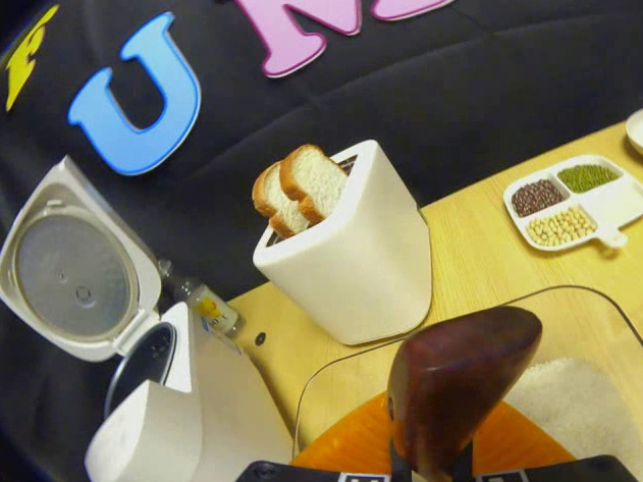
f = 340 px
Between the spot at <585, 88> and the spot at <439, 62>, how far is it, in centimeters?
About 30.2 centimeters apart.
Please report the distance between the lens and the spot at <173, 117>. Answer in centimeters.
52.0 centimeters from the camera.
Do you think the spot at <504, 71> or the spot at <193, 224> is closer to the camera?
It looks like the spot at <504, 71> is nearer.
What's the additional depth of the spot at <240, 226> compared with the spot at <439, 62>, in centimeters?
Around 20.6 centimeters deeper.
